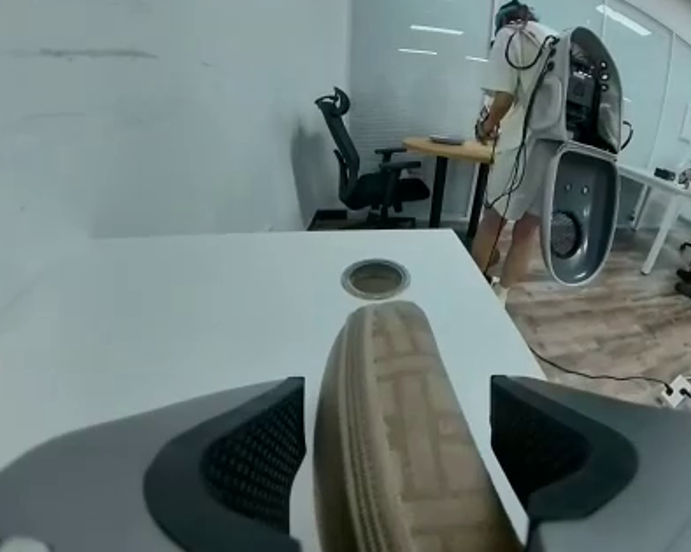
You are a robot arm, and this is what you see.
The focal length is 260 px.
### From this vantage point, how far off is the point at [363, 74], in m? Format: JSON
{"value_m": 1.61}

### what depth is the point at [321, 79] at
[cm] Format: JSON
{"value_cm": 163}

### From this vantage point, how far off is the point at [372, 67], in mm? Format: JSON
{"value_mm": 1578}

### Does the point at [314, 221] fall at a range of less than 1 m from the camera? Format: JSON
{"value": false}

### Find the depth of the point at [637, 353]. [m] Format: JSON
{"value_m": 0.91}

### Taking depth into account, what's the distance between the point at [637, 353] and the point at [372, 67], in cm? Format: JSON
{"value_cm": 254}

